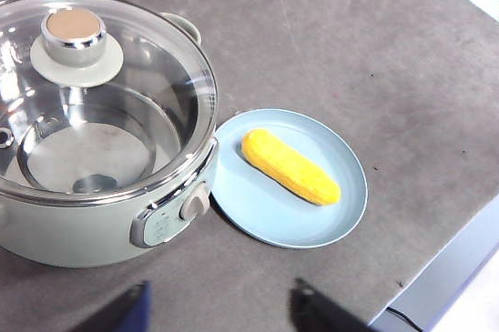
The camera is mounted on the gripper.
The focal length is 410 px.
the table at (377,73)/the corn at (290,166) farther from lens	table
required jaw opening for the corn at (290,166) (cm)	4.6
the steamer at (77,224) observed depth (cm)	32.0
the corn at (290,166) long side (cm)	13.6
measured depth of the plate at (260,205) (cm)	48.3
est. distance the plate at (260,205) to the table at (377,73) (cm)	33.1
